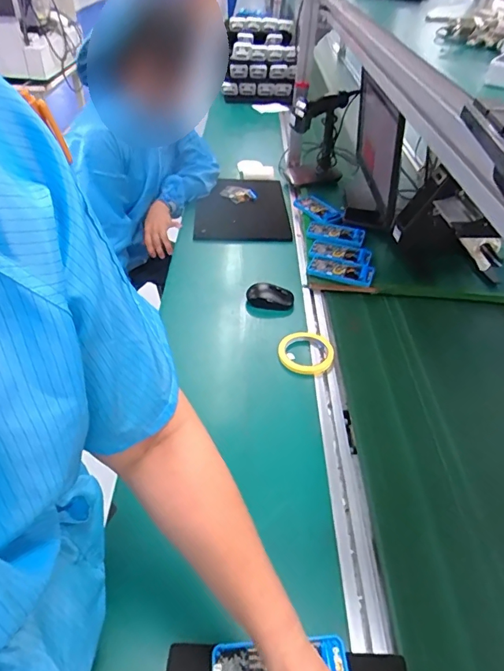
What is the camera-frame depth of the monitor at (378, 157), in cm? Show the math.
Edge pixels: (363, 69), (388, 227)
Real span parallel to the image plane ≈ 40.0 cm
Span in the image = √((388 - 363)² + (227 - 69)²) = 160 px
Focal length ≈ 450 px
Depth = focal length · real span / span in the image = 450 · 40.0 / 160 = 112.5 cm
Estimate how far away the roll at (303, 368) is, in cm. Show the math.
Edge pixels: (277, 355), (334, 355)
Real span parallel to the image plane ≈ 10.6 cm
Span in the image = 334 - 277 = 57 px
Depth = focal length · real span / span in the image = 450 · 10.6 / 57 = 83.7 cm
